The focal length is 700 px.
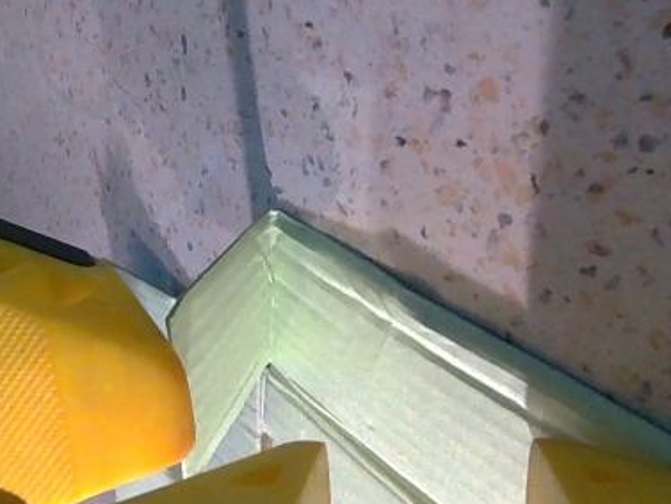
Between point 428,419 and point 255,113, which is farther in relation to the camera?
point 255,113

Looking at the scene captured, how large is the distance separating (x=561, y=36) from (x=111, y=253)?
19.5 centimetres

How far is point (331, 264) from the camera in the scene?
5.11 inches

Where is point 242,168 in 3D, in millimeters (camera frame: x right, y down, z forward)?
(-20, -18, 154)

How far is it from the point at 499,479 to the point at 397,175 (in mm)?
50

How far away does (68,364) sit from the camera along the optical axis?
0.343 ft

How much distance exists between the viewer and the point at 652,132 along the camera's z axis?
2.88 inches

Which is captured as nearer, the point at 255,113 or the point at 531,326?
the point at 531,326

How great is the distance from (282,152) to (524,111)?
63 millimetres

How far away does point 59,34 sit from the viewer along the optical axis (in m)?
0.244

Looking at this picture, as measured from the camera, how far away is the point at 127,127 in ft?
0.681

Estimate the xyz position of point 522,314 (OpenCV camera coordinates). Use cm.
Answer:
(2.6, 0.9, 9.5)

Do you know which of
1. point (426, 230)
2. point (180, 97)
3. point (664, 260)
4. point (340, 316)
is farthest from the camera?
point (180, 97)

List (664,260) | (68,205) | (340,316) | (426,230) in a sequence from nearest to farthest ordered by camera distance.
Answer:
(664,260) → (426,230) → (340,316) → (68,205)

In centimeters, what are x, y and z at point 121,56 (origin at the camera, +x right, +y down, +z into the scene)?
(-5.9, -5.5, 20.0)

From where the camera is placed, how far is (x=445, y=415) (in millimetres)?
113

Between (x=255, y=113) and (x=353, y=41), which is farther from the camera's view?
(x=255, y=113)

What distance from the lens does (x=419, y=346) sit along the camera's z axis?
0.114 m

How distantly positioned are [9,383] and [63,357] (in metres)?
0.010

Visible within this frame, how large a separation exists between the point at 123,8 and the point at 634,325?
0.164m

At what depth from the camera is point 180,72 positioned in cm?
17.0

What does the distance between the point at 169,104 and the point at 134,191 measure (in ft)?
0.141

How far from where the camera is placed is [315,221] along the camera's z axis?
134mm
